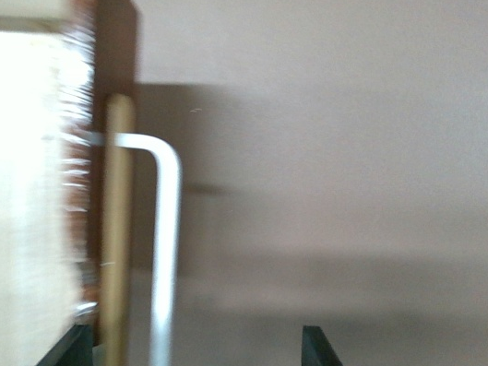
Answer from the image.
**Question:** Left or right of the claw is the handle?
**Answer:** Left

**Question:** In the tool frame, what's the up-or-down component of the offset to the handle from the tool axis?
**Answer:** 8 cm up

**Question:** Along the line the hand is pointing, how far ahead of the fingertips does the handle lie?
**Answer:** 3 cm

